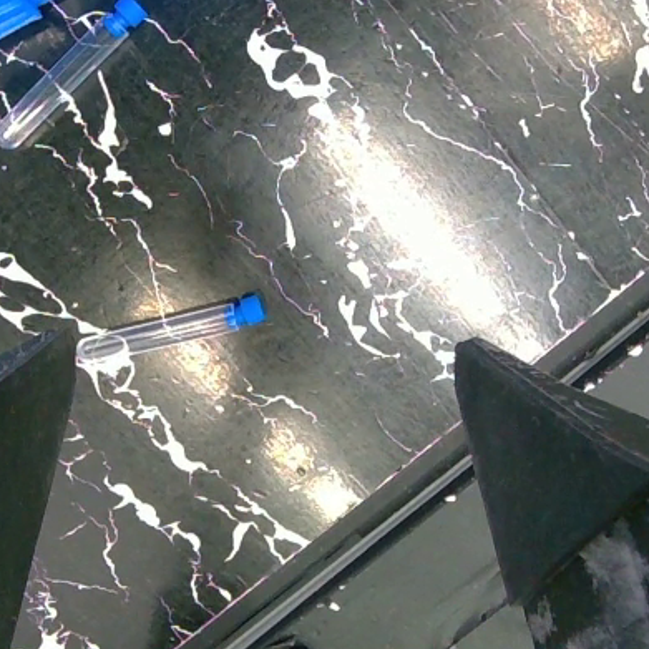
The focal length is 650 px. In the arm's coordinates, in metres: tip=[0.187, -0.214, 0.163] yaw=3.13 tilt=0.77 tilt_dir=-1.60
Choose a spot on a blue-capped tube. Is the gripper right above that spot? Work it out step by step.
Blue-capped tube: pixel (168, 329)
Going straight down, the gripper lands at: (265, 274)
Gap right in the image ≈ -0.045 m
Gap up in the image ≈ -0.027 m
Image right, in the arm's axes = (cos(yaw), sin(yaw)) = (cos(3.13), sin(3.13)) = (-1.000, 0.012)
Image up, in the arm's axes = (-sin(yaw), cos(yaw)) = (-0.012, -1.000)
Move = gap right × image right + gap up × image up = -0.045 × (-1.000, 0.012) + (-0.027) × (-0.012, -1.000) = (0.045, 0.026) m
New position = tip + move = (0.187, -0.214) + (0.045, 0.026) = (0.232, -0.188) m
Distance to move = √(0.045² + 0.026²) = 0.052 m
Lined up (within 0.02 m)? 0.052 ≥ 0.02, so no
